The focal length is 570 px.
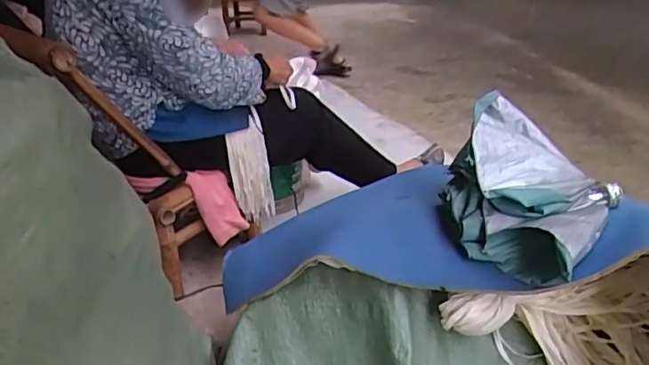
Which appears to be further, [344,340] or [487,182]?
[344,340]

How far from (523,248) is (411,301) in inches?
6.93

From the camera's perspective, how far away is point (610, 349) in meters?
0.77

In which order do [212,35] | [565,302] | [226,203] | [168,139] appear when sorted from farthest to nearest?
1. [212,35]
2. [226,203]
3. [168,139]
4. [565,302]

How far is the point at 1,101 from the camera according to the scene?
49.7cm

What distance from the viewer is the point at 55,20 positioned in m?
0.96

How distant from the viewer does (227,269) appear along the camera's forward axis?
102.3cm

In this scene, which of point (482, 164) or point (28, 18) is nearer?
point (482, 164)

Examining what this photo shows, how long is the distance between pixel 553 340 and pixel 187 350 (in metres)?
0.52

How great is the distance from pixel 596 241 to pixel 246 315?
52.7cm

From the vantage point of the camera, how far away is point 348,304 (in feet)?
2.83

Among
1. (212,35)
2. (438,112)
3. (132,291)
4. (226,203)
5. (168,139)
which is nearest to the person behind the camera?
(132,291)

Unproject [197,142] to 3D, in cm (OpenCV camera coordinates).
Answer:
(-25.1, -7.8, 112.1)

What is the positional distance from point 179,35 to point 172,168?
27.8 centimetres

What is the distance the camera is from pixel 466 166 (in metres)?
0.85

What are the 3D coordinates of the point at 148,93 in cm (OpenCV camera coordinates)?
(-32.6, -16.4, 105.0)

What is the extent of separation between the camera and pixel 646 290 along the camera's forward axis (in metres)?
0.75

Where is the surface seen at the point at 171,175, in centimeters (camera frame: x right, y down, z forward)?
(-31.0, -1.3, 114.5)

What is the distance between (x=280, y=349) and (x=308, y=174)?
797mm

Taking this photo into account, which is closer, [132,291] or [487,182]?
[132,291]

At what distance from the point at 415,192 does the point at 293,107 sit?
0.44 metres

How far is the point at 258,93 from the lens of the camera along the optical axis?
3.736 ft

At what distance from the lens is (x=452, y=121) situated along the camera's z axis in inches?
84.36
